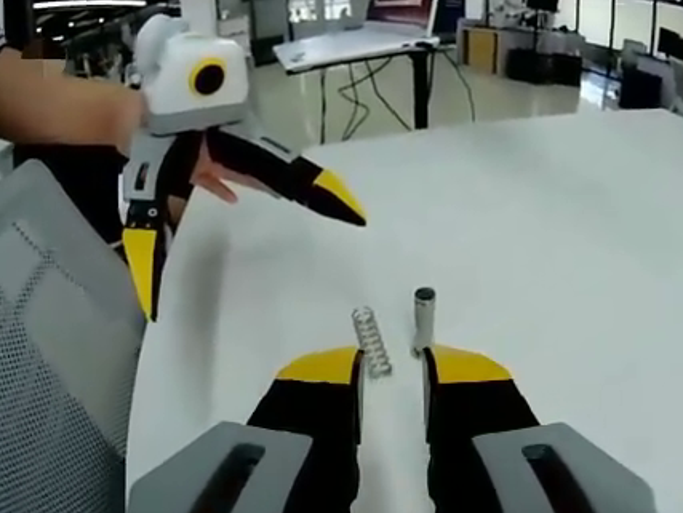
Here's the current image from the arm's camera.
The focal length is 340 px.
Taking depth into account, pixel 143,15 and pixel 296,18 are 273 cm apart.
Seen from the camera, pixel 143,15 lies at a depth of 384 cm.
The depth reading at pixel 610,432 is 14 cm.
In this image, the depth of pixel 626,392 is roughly 15 cm.
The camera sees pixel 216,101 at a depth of 21 cm.
